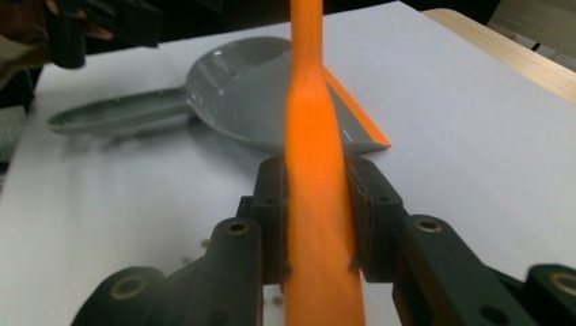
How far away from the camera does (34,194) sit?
224 millimetres

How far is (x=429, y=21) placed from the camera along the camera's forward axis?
41.0cm

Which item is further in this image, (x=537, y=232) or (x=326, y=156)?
(x=537, y=232)

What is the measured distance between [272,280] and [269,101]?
0.234 m

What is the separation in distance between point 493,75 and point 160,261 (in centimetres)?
36.7

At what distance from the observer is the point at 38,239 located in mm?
198

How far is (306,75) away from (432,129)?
0.197 meters

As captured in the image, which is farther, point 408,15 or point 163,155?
point 408,15

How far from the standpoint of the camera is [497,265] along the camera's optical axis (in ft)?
0.594

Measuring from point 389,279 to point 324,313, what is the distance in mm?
20

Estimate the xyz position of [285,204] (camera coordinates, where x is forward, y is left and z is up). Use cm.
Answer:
(7.9, 0.0, -1.1)

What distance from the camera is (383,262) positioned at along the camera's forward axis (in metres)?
0.077

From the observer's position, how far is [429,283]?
0.181 ft

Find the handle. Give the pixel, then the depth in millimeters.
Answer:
[313,136], 96 millimeters

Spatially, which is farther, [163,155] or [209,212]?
[163,155]

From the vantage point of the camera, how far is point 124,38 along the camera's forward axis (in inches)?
6.36

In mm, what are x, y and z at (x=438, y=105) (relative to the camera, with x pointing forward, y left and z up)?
(286, -147, 56)

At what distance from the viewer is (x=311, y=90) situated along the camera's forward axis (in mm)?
106
